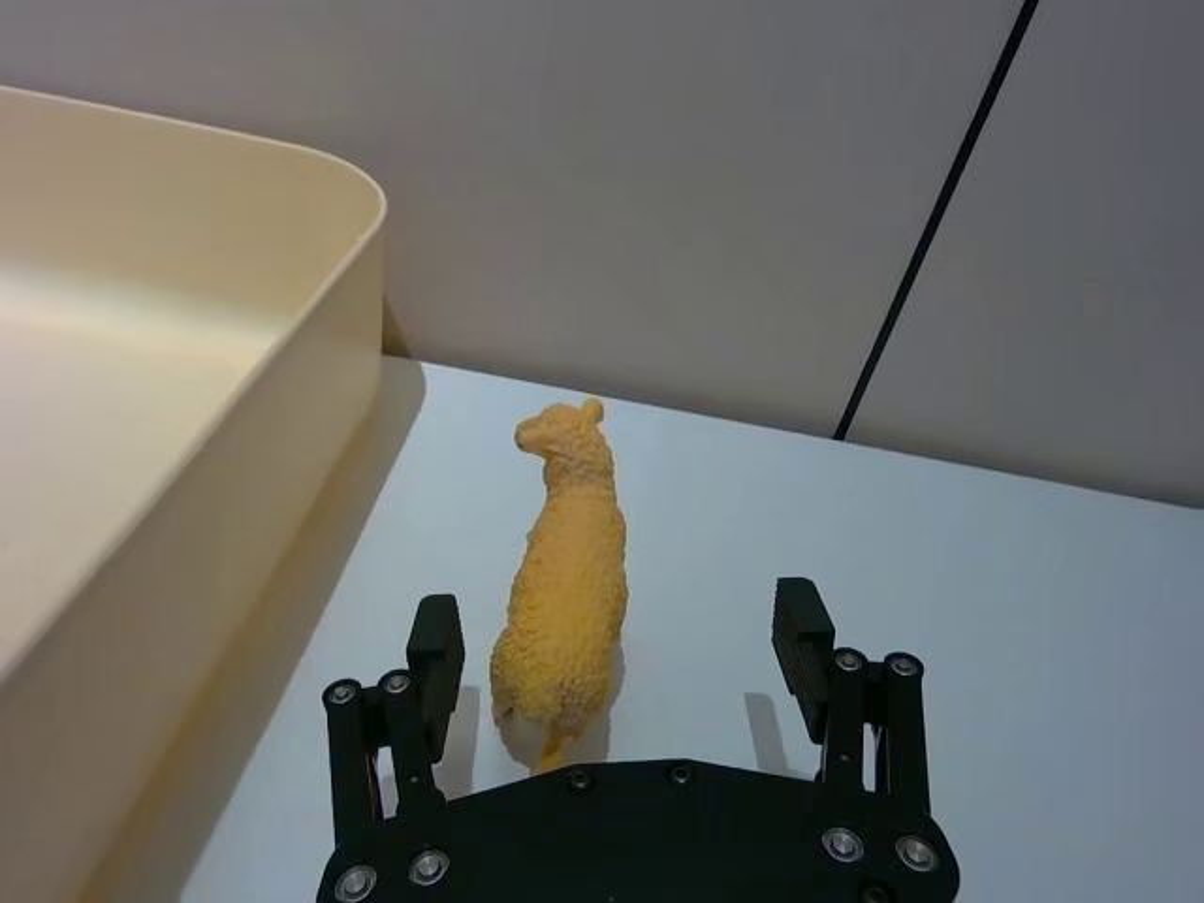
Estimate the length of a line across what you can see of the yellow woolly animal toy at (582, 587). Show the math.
Real size ≈ 2.8 cm
Opposite edges: (515, 580), (629, 593)
Apparent size = √((629 - 515)² + (593 - 580)²) = 115 px
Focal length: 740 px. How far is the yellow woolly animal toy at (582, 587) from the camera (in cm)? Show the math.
Depth = focal length × real size / apparent size = 740 × 2.8 / 115 = 18.0 cm
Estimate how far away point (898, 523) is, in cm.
29.9
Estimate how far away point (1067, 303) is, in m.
0.291
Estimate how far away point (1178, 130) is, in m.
0.248
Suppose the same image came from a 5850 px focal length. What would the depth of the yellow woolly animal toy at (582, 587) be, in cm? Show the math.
Depth = focal length × real size / apparent size = 5850 × 2.8 / 115 = 142.4 cm
